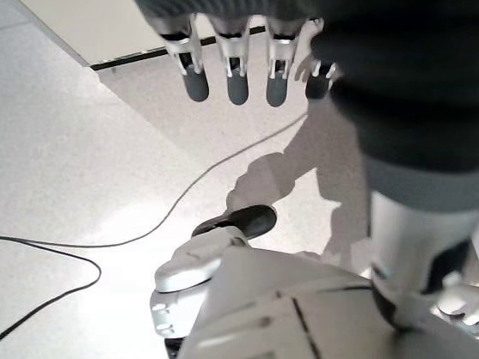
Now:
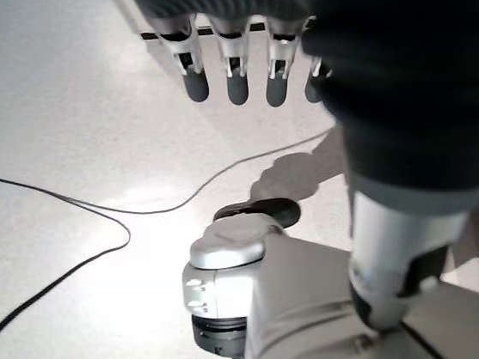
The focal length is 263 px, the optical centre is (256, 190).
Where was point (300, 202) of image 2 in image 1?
[275, 205]
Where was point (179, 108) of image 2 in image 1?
[141, 133]
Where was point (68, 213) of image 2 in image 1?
[45, 256]
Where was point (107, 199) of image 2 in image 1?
[81, 236]
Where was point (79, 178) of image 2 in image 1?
[51, 219]
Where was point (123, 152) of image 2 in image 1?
[91, 186]
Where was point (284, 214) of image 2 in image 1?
[258, 221]
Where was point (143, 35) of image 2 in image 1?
[93, 67]
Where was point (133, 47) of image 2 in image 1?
[86, 80]
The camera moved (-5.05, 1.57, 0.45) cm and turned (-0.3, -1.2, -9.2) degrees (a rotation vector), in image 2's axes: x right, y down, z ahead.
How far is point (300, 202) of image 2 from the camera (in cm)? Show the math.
Match in image 1: (275, 205)
Lens distortion: small
Without the rotation = (275, 205) rotated by (0.3, 1.2, 9.2) degrees = (278, 207)
Disparity in x = 278 - 300 = -22 px
Pixels from centre = 278 - 256 = 22 px
Depth = (focal length · move right - pixels from centre · move ahead) / disparity = (263 · (-5.05) - 22 · 0.45) / (-22) = (-1328.15 - 9.9) / (-22) = -1338.05 / (-22) = 60.8 cm
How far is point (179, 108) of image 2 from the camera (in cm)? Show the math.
Match in image 1: (141, 133)
Lens distortion: small
Without the rotation = (141, 133) rotated by (0.3, 1.2, 9.2) degrees = (158, 115)
Disparity in x = 158 - 179 = -21 px
Pixels from centre = 158 - 256 = -98 px
Depth = (focal length · move right - pixels from centre · move ahead) / disparity = (263 · (-5.05) - (-98) · 0.45) / (-21) = (-1328.15 - (-44.1)) / (-21) = -1284.05 / (-21) = 61.1 cm
